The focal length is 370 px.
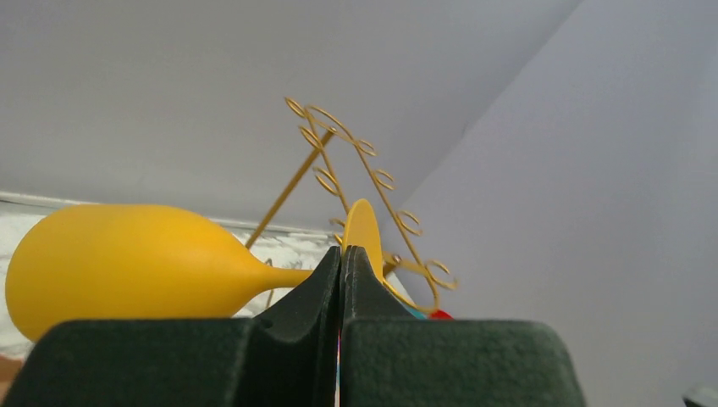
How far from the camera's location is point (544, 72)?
85.4 cm

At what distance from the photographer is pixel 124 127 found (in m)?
0.52

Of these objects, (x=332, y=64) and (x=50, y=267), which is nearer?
(x=50, y=267)

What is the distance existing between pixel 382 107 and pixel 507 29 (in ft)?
1.04

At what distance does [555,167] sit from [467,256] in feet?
0.95

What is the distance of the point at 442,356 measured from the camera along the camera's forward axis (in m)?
0.03

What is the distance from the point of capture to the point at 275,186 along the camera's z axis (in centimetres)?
75.8

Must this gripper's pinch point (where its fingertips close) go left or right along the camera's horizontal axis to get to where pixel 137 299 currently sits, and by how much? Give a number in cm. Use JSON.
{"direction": "left", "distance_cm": 9.2}

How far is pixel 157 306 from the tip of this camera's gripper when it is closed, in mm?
88

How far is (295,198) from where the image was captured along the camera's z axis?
821 mm

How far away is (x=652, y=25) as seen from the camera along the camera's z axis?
0.73 meters

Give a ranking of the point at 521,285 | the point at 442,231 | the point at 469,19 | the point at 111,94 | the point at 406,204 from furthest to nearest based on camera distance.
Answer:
the point at 406,204
the point at 442,231
the point at 521,285
the point at 469,19
the point at 111,94

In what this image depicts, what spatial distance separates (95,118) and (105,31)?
12.2 centimetres

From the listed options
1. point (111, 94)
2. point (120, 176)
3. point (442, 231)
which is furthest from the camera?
point (442, 231)

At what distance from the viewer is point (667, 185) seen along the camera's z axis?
0.68m

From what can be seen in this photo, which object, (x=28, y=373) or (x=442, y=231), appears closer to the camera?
(x=28, y=373)

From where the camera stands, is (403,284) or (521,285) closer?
(521,285)

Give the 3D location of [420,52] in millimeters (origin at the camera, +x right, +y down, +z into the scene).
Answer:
(110, -295, 693)

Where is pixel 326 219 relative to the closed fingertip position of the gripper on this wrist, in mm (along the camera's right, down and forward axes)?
(-84, 10, 784)

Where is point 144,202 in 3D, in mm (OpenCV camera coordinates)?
(-378, -10, 631)

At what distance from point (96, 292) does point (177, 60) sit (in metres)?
0.43

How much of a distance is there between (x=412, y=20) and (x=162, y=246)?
606mm

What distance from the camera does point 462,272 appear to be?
92.5 cm

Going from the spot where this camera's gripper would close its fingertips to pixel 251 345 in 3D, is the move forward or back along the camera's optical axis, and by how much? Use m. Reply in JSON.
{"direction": "back", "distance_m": 0.115}

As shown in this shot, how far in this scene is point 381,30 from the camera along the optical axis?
61.7cm

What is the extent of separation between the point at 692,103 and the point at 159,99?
0.91m

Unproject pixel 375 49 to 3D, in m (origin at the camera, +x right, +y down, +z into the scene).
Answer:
(0.023, -0.276, 0.638)
